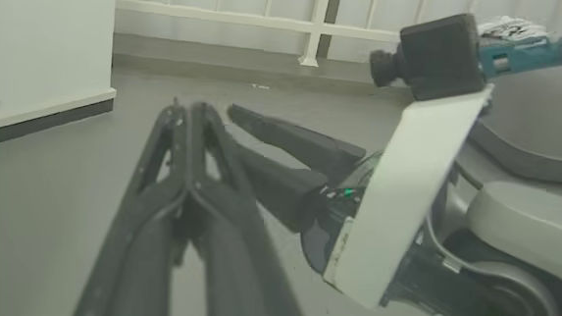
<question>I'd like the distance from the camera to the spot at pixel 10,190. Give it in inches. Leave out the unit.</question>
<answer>38.6</answer>
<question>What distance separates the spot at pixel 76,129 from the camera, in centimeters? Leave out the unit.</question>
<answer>124.5</answer>
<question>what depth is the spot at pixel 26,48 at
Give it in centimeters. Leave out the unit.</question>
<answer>110.1</answer>
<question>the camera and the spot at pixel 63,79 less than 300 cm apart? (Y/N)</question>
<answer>Y</answer>
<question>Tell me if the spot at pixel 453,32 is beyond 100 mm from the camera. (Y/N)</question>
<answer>Y</answer>
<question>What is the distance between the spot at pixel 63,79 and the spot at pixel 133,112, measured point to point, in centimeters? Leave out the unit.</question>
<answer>23.2</answer>
